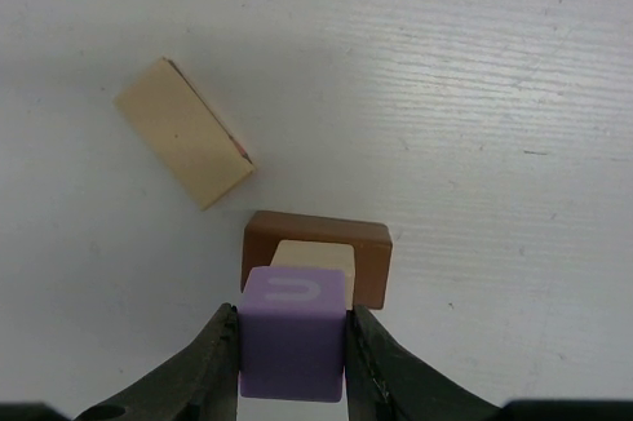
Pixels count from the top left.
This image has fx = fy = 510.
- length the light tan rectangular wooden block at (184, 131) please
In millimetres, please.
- 60 mm
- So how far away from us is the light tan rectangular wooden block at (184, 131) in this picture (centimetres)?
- 21.0 cm
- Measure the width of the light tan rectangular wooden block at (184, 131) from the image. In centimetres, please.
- 3.0 cm
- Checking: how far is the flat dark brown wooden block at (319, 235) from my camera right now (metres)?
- 0.204 m
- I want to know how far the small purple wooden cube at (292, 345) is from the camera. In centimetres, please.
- 13.5 cm
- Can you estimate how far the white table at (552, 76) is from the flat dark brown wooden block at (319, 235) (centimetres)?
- 11.5 cm
